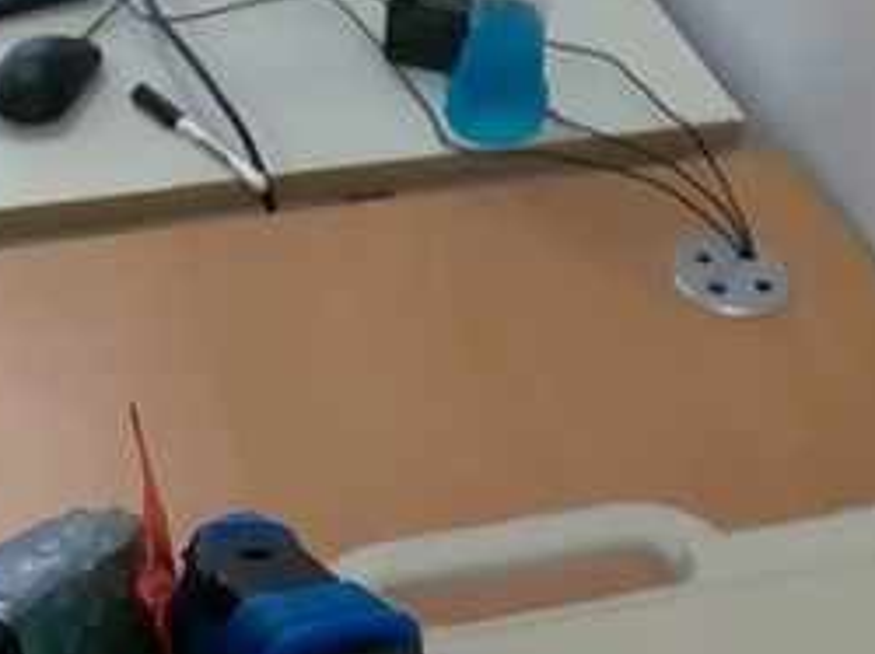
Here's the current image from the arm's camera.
Query: How long is the blue liquid physically? Use m.
Result: Probably 0.091 m.
Query: Could you tell me whether the blue liquid would fit into a gap 0.15 m wide? Yes or no?
Result: yes
Query: Tell me which of the blue liquid and the handle sits nearer to the lens.
Result: Closer: the handle
